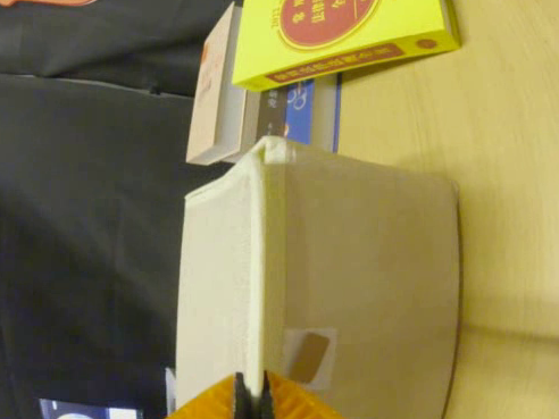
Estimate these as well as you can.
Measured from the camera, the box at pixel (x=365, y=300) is 7.4 inches away.
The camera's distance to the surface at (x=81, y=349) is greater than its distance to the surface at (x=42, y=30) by 8.8 inches.
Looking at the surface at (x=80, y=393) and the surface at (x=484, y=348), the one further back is the surface at (x=80, y=393).
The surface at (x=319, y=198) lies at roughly 7.1 inches from the camera.
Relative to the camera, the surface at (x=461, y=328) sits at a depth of 9.7 inches.
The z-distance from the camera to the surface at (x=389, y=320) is 7.8 inches.
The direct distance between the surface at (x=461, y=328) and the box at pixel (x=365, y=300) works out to 4.8 inches.
